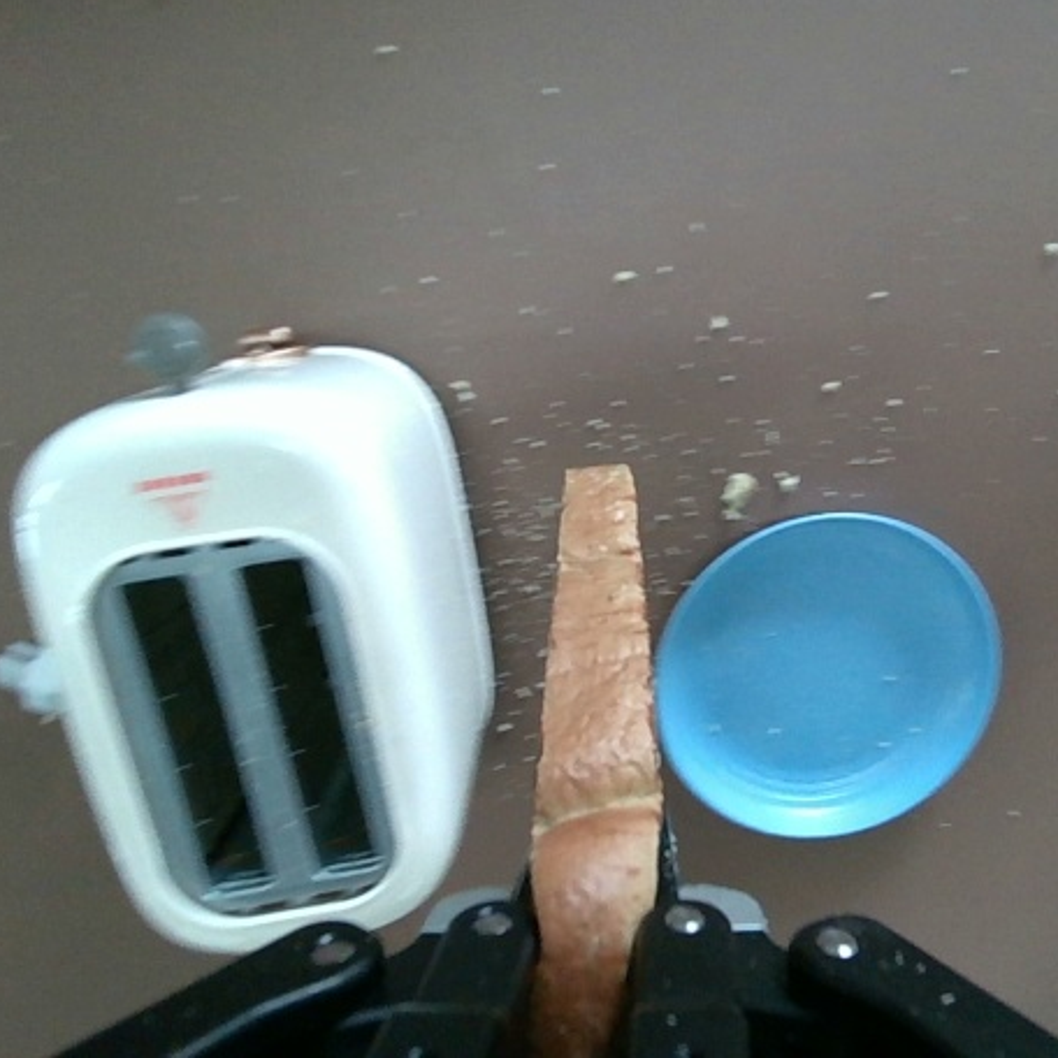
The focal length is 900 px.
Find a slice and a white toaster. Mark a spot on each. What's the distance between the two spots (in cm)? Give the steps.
Slice: pixel (599, 803), depth ~ 13.3 cm
White toaster: pixel (261, 653), depth ~ 32.6 cm
Difference across the image ~ 13.7 cm
Depth difference = 32.6 - 13.3 = 19.3 cm
Total distance = sqrt(difference across the image**2 + depth difference**2) = sqrt(13.7**2 + 19.3**2) = 23.7 cm
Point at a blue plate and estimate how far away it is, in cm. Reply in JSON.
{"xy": [827, 664], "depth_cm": 52.0}
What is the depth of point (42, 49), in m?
0.401
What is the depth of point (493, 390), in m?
0.463
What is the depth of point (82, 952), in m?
0.515
